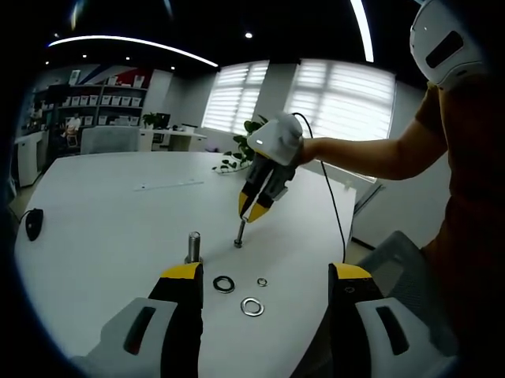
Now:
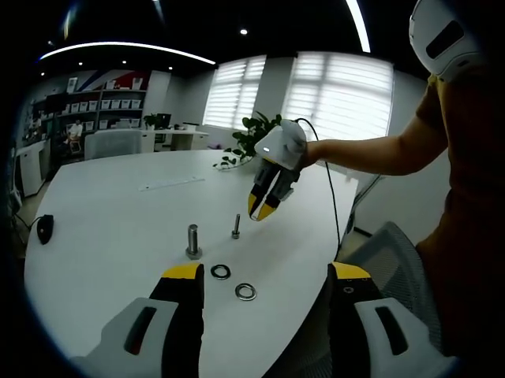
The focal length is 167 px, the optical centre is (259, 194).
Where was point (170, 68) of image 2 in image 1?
[173, 68]
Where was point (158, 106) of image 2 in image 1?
[158, 106]
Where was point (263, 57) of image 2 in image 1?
[266, 62]
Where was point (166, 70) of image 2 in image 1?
[169, 70]
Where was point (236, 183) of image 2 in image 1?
[235, 188]
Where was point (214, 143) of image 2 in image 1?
[212, 146]
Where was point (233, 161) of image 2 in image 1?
[234, 164]
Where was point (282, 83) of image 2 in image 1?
[283, 89]
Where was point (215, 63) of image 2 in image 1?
[218, 66]
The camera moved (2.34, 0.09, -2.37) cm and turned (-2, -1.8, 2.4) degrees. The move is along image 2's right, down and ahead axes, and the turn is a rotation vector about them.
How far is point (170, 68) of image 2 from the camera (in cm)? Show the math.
Same point in image 1: (173, 68)
Lens distortion: too large to triangulate
Depth ≈ 339.0 cm
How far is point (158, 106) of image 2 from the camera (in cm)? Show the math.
Same point in image 1: (158, 106)
Lens distortion: too large to triangulate
Depth ≈ 373.5 cm
